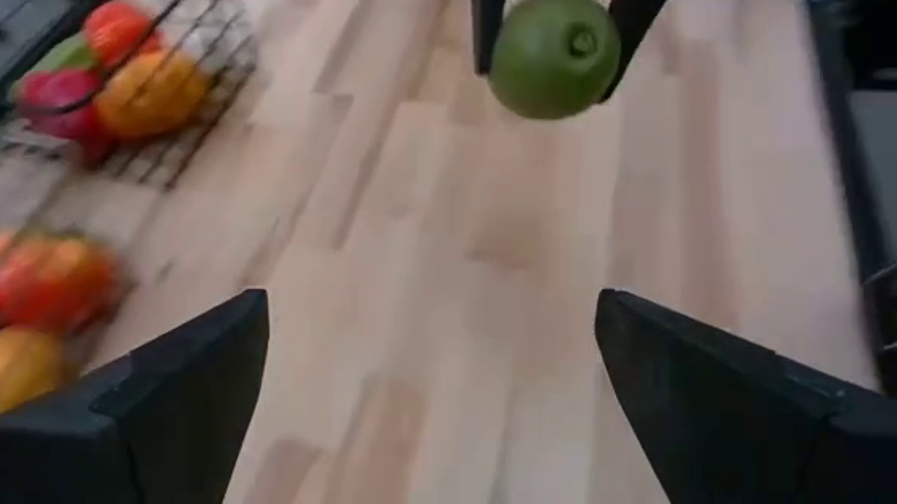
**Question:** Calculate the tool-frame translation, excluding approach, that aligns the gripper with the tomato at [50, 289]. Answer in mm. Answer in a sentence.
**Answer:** You'd move 221mm left and 95mm down.

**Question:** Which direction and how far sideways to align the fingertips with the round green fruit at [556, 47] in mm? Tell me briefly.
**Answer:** Estimate: 47mm right.

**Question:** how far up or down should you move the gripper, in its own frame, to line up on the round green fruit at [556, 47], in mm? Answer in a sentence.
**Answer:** Go 50mm up.

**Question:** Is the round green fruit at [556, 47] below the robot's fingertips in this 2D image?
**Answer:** No.

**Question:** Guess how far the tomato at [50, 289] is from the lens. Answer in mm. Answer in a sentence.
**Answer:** It's 321mm away.

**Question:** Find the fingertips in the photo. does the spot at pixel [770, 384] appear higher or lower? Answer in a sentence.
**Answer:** The spot at pixel [770, 384] is lower in the photo.

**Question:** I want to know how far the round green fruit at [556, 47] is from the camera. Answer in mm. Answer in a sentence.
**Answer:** I'd estimate 176mm.

